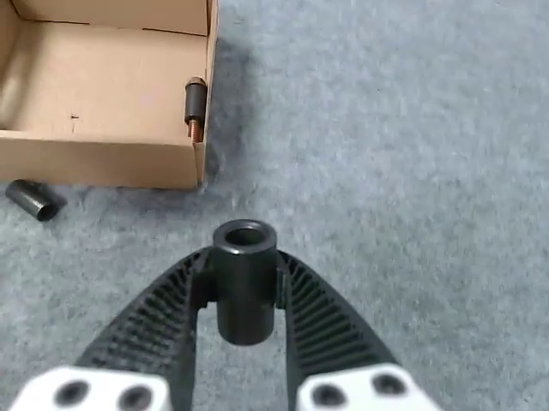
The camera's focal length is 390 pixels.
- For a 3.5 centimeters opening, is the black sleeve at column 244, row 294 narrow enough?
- yes
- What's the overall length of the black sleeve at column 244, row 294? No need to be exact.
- 4 centimeters
